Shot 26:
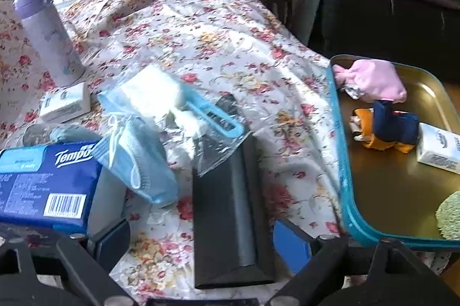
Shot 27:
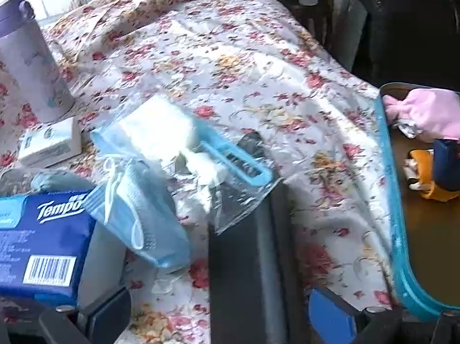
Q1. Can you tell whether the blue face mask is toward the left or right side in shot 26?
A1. left

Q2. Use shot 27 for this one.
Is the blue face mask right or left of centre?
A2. left

